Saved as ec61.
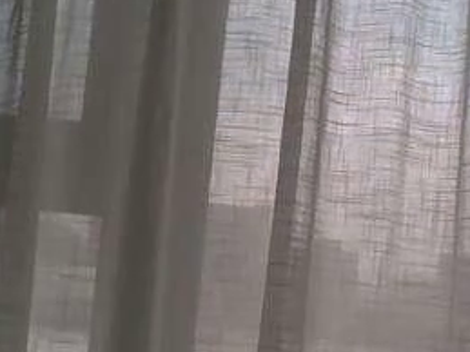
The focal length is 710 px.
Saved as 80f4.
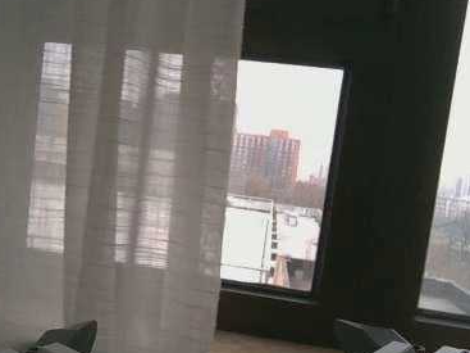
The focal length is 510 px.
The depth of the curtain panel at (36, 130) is 0.63 m.
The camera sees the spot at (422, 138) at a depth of 0.67 m.
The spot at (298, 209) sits 0.73 m from the camera.
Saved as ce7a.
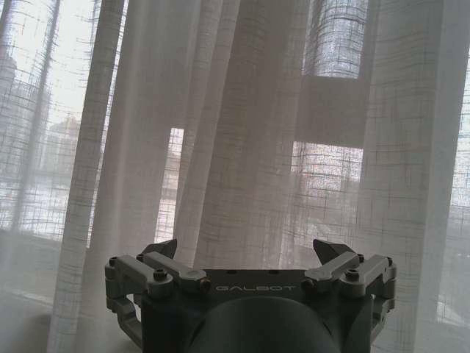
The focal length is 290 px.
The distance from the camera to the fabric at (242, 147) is 0.38 m.
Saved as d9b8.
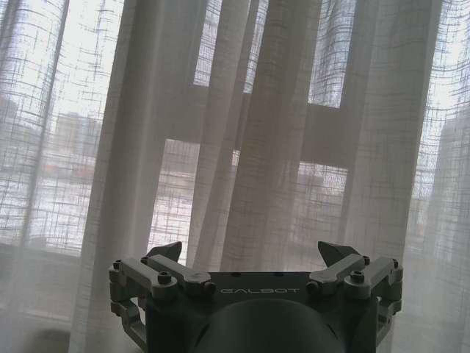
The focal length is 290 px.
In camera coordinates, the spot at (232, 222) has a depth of 0.44 m.
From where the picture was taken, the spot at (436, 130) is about 0.48 m away.
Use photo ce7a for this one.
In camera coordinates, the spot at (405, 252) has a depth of 0.34 m.
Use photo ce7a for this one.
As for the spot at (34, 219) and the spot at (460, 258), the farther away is the spot at (34, 219).
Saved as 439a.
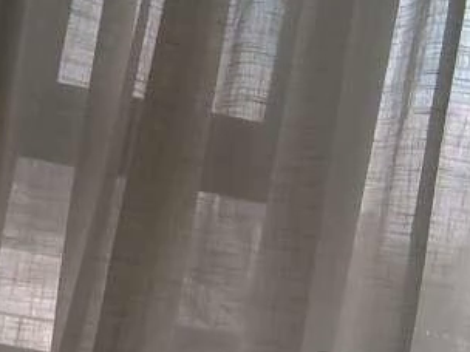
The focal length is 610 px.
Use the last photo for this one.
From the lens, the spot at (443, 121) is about 0.92 m away.
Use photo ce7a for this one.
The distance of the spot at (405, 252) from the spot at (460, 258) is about 0.08 m.
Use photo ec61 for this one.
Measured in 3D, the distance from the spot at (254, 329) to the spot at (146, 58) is 0.34 m.
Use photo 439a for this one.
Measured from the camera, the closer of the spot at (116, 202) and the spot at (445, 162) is the spot at (116, 202).
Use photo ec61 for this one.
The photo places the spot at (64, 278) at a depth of 0.83 m.
